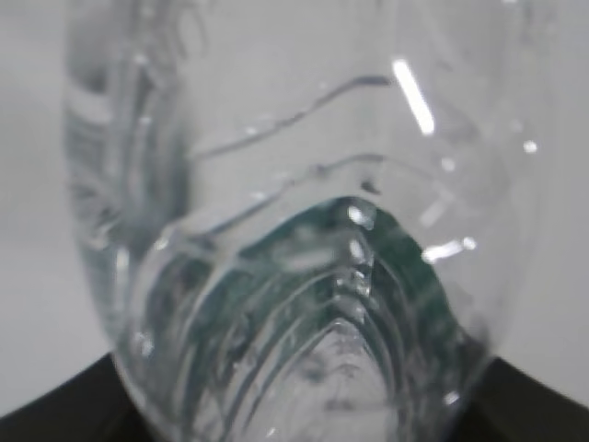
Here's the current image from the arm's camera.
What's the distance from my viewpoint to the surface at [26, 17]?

Roughly 22.8 centimetres from the viewpoint.

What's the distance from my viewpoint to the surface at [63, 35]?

Roughly 24.8 centimetres from the viewpoint.

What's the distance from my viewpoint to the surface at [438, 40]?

Roughly 34.5 centimetres from the viewpoint.

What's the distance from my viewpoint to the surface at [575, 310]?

Roughly 31.9 centimetres from the viewpoint.

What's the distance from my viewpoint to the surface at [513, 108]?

Roughly 34.2 centimetres from the viewpoint.

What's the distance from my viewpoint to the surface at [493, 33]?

Roughly 34.1 centimetres from the viewpoint.

